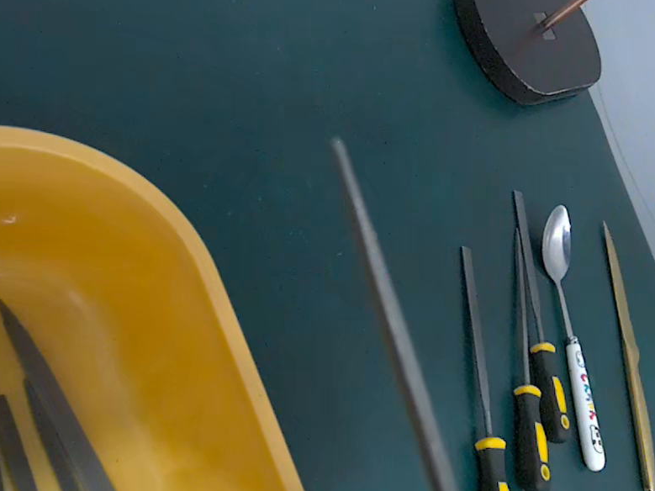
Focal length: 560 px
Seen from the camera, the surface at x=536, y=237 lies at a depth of 16.2 inches.
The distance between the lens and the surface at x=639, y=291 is 19.1 inches.
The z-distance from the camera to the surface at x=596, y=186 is 19.7 inches.
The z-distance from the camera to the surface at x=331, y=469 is 9.7 inches.
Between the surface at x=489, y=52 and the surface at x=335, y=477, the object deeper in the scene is the surface at x=489, y=52.
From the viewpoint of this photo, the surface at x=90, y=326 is 8.3 inches away.
